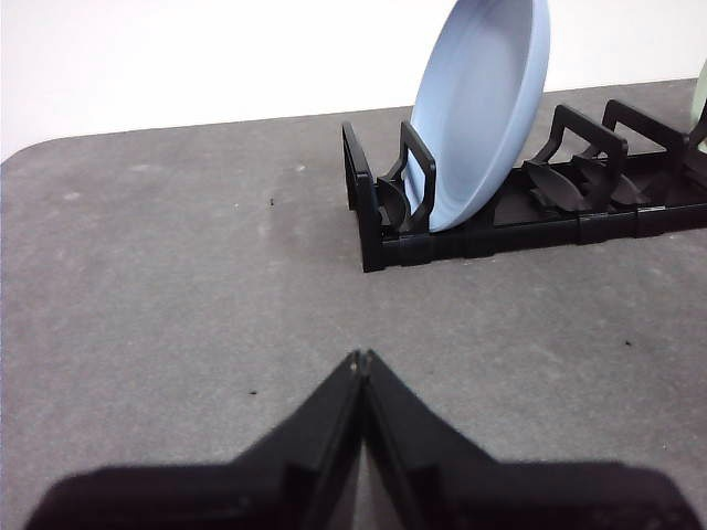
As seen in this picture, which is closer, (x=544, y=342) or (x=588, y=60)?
(x=544, y=342)

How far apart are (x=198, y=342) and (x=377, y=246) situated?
13.9 cm

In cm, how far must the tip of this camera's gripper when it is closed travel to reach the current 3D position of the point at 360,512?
11.9

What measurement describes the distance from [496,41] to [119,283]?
333mm

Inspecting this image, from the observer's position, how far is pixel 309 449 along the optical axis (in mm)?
82

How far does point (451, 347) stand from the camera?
30.1 cm

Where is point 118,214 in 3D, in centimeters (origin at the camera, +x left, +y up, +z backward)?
(22.8, 4.8, -47.3)

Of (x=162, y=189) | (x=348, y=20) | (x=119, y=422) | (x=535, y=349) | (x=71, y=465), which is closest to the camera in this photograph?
(x=71, y=465)

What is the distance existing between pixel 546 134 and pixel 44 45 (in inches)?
24.49

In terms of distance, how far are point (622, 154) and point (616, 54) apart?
1.514ft

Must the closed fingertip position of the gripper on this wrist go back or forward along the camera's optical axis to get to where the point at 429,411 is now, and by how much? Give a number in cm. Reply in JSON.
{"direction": "back", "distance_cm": 3.7}

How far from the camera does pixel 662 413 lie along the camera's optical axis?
25.2cm

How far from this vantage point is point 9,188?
1.782ft

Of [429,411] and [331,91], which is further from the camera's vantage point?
[331,91]

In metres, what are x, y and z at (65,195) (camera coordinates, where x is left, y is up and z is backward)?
(0.301, 0.071, -0.514)

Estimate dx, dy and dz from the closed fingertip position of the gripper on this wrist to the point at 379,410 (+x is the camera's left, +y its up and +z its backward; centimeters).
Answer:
(-0.3, -0.1, 3.7)

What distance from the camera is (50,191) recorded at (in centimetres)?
52.7

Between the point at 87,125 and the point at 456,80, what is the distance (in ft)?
1.70

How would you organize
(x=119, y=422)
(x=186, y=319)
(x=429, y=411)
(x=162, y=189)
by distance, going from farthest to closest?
(x=162, y=189) > (x=186, y=319) > (x=119, y=422) > (x=429, y=411)

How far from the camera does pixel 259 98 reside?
2.259ft

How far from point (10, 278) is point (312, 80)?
0.44 meters

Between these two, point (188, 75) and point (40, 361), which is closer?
point (40, 361)

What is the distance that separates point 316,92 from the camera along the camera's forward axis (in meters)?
0.69

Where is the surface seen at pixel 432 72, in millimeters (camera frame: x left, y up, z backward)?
(-62, 169, -438)

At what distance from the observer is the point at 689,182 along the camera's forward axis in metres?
0.45

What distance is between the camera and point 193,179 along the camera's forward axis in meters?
0.54

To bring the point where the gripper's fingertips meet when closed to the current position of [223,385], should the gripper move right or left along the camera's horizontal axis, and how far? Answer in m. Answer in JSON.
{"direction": "left", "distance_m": 0.078}
